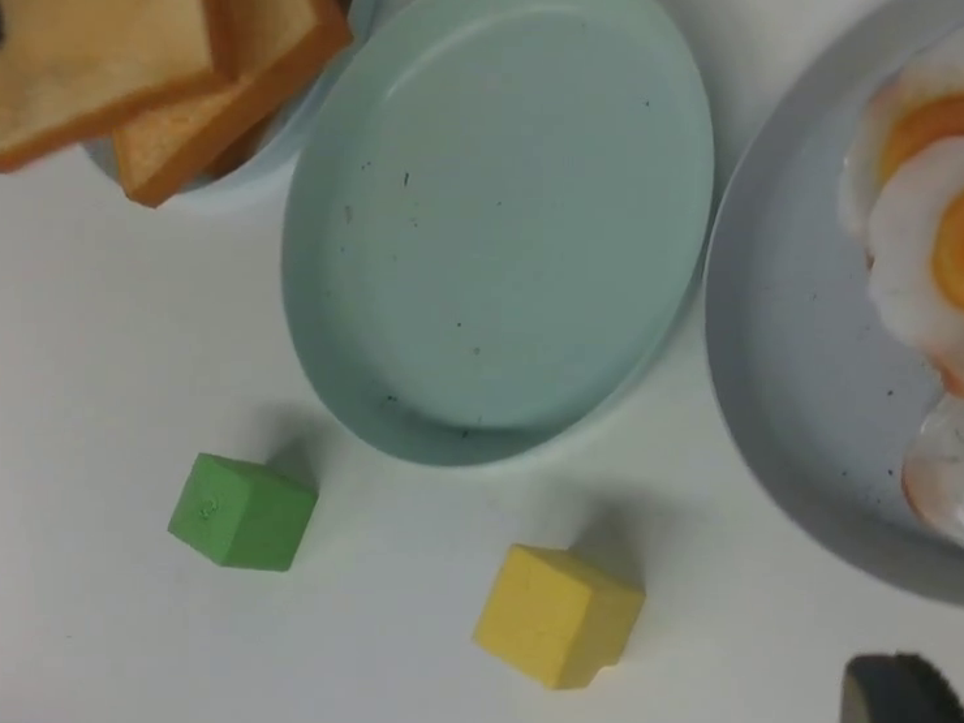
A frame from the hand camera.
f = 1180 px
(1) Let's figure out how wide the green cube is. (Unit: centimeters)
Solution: ~4.9cm
